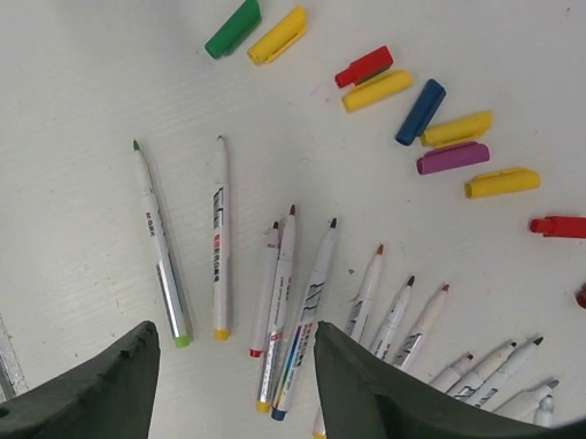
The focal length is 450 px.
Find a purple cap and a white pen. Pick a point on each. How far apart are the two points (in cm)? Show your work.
Purple cap: at (463, 154), depth ≈ 27.3 cm
White pen: at (317, 278), depth ≈ 28.4 cm
Offset in the image plane ≈ 11.7 cm
Depth offset = 28.4 - 27.3 = 1.1 cm
Total distance = √(offset in the image plane² + depth offset²) = √(11.7² + 1.1²) = 11.8 cm
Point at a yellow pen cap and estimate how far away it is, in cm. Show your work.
Location: (390, 83)
Opposite edges: (344, 103), (409, 74)
Size in pixels = √((409 - 344)² + (103 - 74)²) = 71 px
Real size ≈ 4.3 cm
Depth = focal length · real size / size in pixels = 450 · 4.3 / 71 = 27.3 cm
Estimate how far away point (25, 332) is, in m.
0.30
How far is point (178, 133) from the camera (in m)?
0.29
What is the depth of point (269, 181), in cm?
28.8
